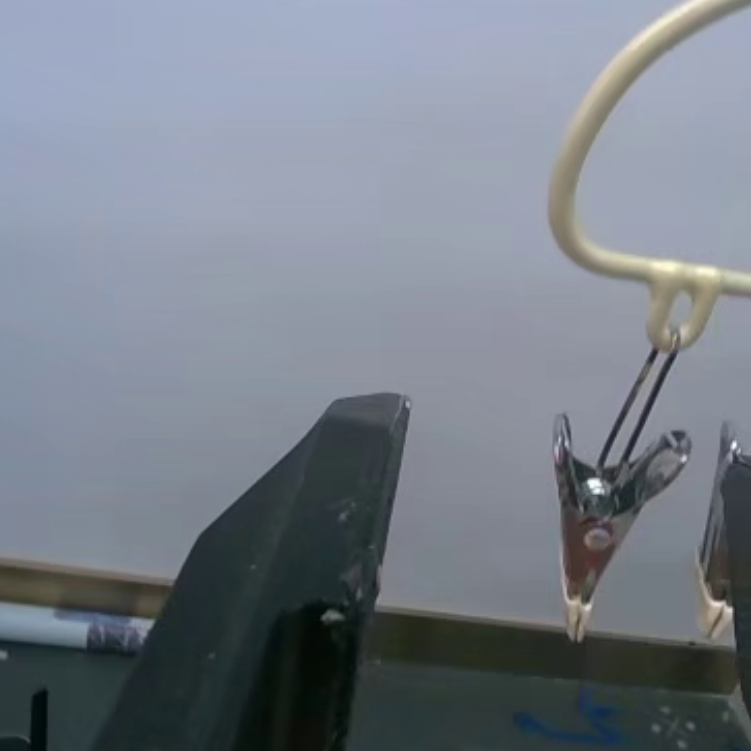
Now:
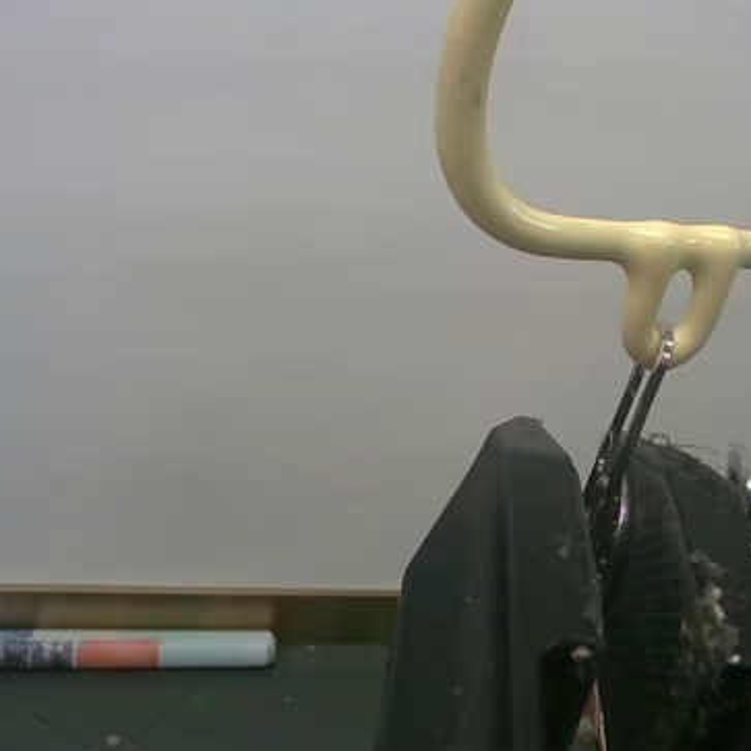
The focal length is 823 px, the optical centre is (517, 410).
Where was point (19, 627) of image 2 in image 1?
[119, 614]
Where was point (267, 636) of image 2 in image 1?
hidden
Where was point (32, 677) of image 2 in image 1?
[124, 660]
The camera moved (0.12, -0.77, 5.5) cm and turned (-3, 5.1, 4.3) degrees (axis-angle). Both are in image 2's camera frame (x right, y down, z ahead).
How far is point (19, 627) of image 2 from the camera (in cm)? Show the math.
Match in image 1: (119, 614)
Lens distortion: too large to triangulate
Estimated depth: about 91.9 cm
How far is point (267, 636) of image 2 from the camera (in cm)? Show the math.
Match in image 1: hidden, so can't triangulate
Estimated depth: about 100.4 cm
